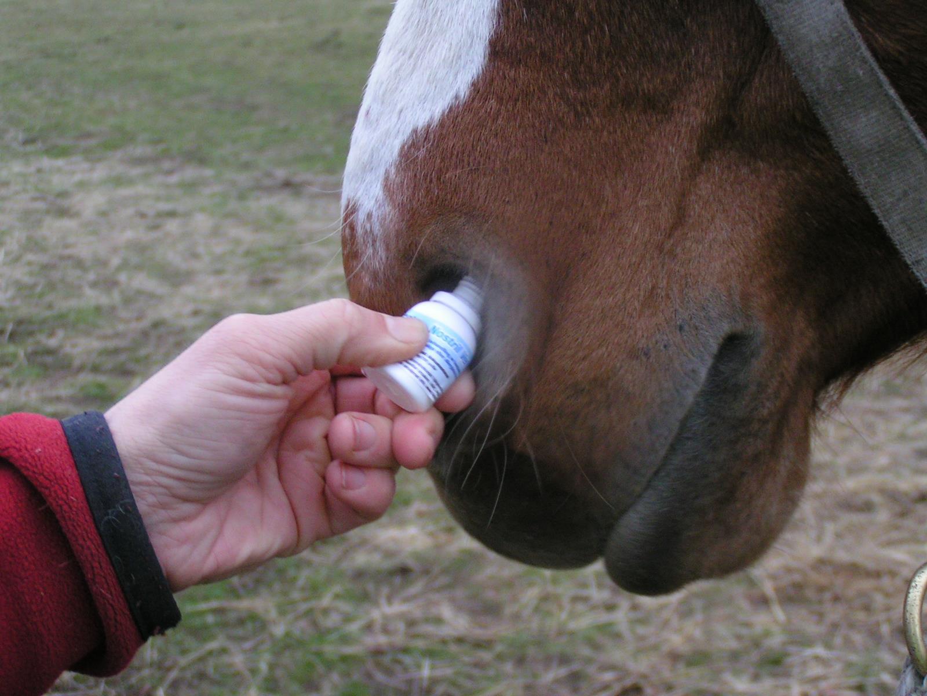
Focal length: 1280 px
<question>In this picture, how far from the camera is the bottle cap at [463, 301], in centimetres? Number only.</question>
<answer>48.0</answer>
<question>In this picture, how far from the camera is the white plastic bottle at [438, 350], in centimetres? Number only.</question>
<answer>47.5</answer>
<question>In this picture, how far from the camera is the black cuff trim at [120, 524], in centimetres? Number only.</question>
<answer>48.0</answer>
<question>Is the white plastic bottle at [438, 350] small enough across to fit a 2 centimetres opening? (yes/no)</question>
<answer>No</answer>
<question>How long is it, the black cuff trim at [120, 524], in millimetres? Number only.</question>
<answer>87</answer>
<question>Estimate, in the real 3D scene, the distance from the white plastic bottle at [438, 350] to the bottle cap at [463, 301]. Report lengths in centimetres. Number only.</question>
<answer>2.1</answer>
